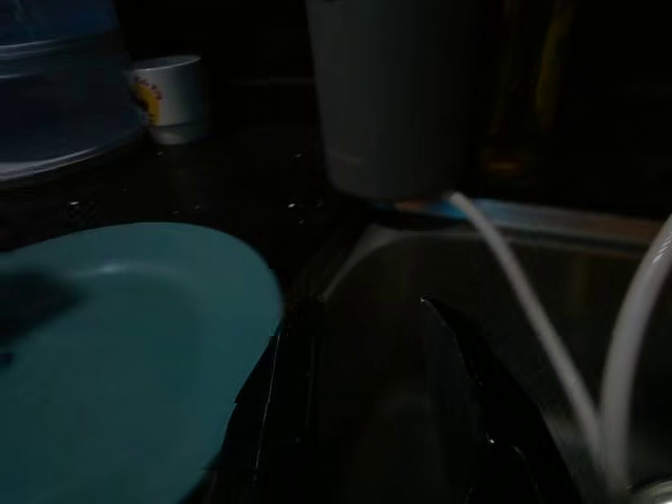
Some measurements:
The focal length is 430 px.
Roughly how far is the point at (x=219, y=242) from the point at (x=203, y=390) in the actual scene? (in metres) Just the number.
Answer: 0.095
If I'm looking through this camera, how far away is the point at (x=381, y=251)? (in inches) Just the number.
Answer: 12.8
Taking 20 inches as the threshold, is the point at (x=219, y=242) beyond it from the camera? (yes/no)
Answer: no
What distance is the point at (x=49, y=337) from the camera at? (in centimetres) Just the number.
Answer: 21.5
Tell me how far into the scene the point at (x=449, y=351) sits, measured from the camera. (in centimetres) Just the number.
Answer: 8.8
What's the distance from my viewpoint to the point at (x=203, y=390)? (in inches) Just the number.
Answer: 7.1
